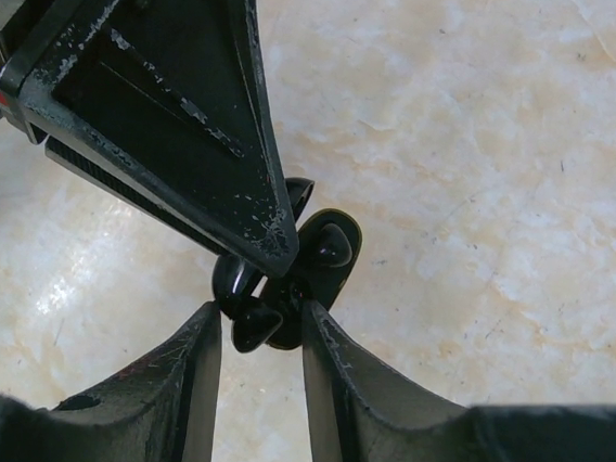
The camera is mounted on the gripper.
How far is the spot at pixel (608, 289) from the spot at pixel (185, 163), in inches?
12.4 inches.

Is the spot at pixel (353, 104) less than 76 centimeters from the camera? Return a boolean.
True

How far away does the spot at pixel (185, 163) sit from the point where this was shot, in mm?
123 millimeters.

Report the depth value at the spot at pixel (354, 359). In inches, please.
3.8 inches.

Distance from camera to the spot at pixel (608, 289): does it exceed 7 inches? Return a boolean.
True

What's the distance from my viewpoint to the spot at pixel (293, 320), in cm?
15.7 centimeters.

